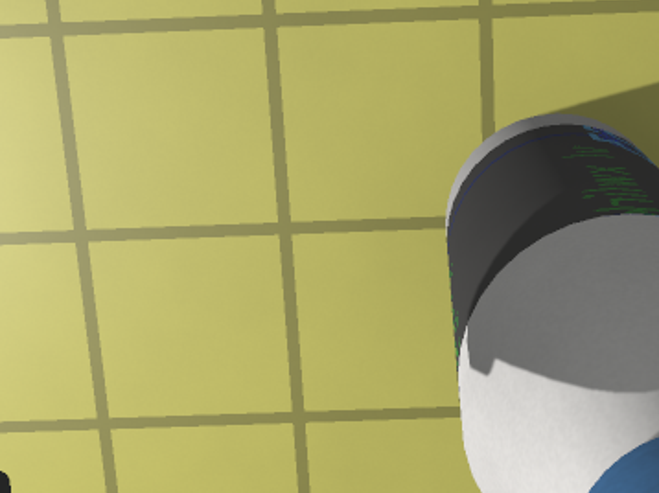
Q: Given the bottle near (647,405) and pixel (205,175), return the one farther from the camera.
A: pixel (205,175)
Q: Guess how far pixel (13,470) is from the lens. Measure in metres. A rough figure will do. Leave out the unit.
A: 0.29
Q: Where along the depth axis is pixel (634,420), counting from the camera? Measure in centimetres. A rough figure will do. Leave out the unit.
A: 13
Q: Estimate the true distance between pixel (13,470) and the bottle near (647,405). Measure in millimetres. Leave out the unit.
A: 205
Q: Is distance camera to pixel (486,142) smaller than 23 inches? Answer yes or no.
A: yes
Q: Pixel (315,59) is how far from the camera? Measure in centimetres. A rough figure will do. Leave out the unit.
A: 25
